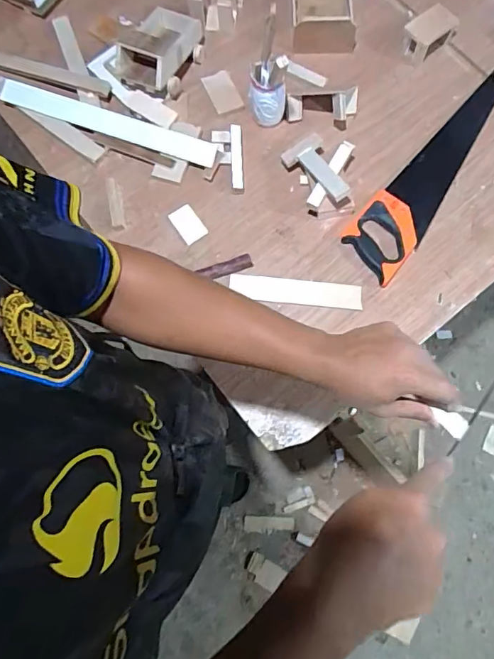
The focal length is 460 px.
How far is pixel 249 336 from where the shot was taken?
17.44 inches

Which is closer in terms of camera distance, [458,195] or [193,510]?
[193,510]

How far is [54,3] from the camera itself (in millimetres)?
938

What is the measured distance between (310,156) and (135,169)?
0.317 metres

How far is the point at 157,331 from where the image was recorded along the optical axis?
44.3cm

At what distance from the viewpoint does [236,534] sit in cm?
137.0

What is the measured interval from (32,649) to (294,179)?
0.767 metres

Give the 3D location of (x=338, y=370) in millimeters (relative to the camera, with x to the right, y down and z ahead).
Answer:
(87, 39, 432)

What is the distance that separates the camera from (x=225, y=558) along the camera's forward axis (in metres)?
1.350

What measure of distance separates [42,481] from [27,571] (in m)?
0.045

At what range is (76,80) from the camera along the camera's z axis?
884 mm

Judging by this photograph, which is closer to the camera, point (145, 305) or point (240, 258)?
point (145, 305)

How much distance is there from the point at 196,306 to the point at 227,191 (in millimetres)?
466

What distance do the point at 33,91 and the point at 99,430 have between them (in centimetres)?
80.9

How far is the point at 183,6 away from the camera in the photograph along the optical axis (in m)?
0.904

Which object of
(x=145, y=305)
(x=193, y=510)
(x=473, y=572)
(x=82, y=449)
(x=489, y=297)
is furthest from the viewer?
(x=489, y=297)

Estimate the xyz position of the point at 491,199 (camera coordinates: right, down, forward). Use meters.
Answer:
(0.452, -0.238, 0.822)

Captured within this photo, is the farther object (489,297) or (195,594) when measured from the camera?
(489,297)

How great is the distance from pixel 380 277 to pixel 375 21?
0.569m

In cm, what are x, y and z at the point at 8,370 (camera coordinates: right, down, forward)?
(-11.7, 2.1, 23.8)

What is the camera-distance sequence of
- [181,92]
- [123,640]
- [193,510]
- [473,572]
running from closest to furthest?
[123,640] < [193,510] < [181,92] < [473,572]

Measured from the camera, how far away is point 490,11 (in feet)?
2.987

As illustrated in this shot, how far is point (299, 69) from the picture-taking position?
878 millimetres
